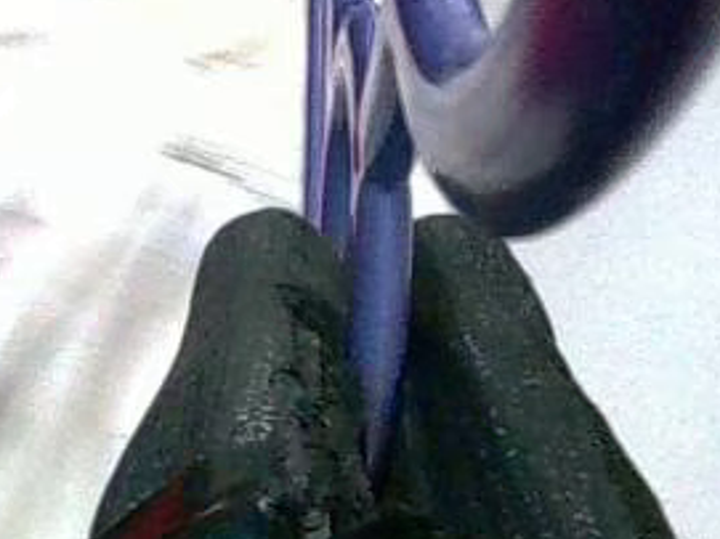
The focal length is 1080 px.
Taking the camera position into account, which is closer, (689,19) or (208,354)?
(689,19)

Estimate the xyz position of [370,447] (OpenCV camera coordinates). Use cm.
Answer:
(0.0, 1.2, 7.3)

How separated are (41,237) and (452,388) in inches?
9.51

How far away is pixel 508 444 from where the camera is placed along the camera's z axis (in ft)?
0.22

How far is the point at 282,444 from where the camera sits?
6.5 centimetres

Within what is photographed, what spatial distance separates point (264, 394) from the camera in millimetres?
68

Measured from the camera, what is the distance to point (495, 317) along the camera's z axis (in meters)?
0.07

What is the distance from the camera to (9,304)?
0.28 meters

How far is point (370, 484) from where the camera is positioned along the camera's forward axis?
7.1 centimetres

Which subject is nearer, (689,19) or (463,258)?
(689,19)

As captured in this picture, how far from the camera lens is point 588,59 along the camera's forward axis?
51mm

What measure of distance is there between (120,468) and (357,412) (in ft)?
0.05

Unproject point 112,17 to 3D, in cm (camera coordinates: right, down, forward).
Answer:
(-8.7, -8.9, 36.9)

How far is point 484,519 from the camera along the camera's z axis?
6.4cm

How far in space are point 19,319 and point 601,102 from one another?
24.9 centimetres

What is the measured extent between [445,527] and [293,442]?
10 mm

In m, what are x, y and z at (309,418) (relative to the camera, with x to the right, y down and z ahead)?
(-0.003, 0.009, 0.068)

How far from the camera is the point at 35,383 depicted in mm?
276

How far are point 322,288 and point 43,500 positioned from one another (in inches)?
7.92
